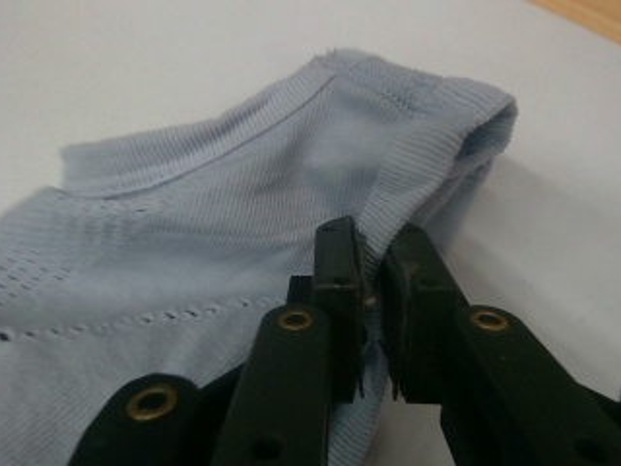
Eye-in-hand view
**Question:** Could you figure out which of point (195, 39) and the folded pale-blue knit garment at (208, 233) is farther away?
**Answer:** Point (195, 39).

**Question:** Guess how far point (594, 41) is from the lens. Use centimeters.
**Answer:** 15.2 centimetres.

**Question:** Estimate the distance that separates the folded pale-blue knit garment at (208, 233) and point (173, 237). Use centimeters.
**Answer:** 1.0 centimetres.

**Question:** Estimate depth: point (150, 253). Use centimeters.
**Answer:** 12.1 centimetres.

**Question:** What's the distance to point (214, 274) from the camera position (centimeters)?
**Answer:** 11.6 centimetres.

**Question:** For this image, determine the depth of point (559, 251). Use centimeters.
**Answer:** 12.0 centimetres.

**Question:** Now find how far point (138, 299) is from point (559, 251). Use centimeters.
**Answer:** 11.9 centimetres.

**Question:** Find the real distance, not the image one, between point (214, 274) and point (195, 39). Use centimeters.
**Answer:** 11.0 centimetres.

